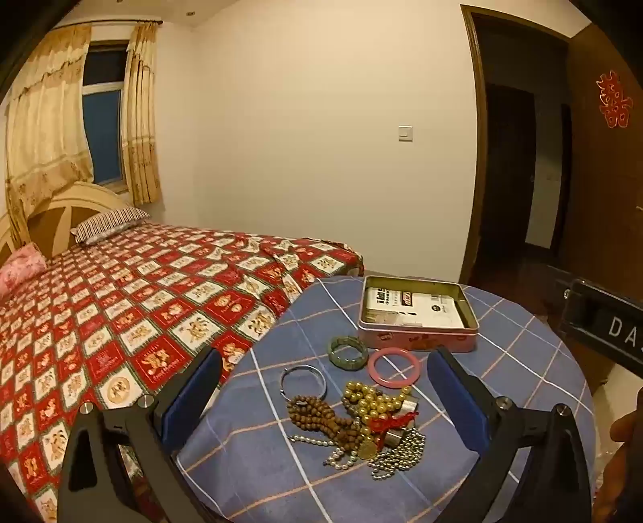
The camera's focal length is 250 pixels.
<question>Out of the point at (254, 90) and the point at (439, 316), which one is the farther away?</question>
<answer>point at (254, 90)</answer>
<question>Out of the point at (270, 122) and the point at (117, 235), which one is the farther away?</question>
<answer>point at (270, 122)</answer>
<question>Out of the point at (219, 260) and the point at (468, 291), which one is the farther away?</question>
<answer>point at (219, 260)</answer>
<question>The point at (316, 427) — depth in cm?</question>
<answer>24.1</answer>
